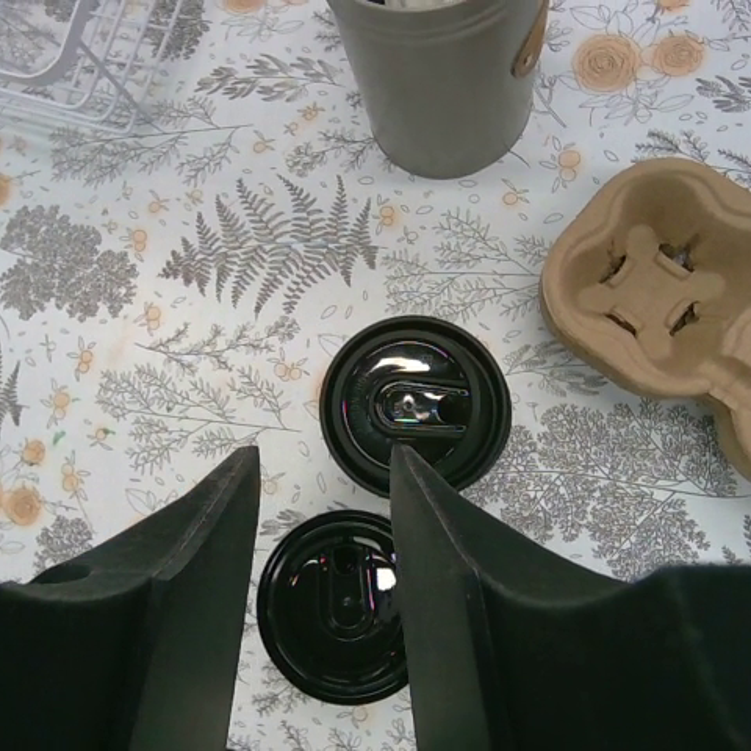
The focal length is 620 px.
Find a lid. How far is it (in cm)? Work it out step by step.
Pixel: (330, 626)
Edges: (319, 516), (338, 703)
Apparent size = √((338 − 319)² + (703 − 516)²) = 188 px
Real size ≈ 8.7 cm
Depth = focal length × real size / apparent size = 620 × 8.7 / 188 = 28.7 cm
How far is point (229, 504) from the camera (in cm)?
10.3
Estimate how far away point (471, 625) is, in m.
0.063
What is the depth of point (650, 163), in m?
0.301
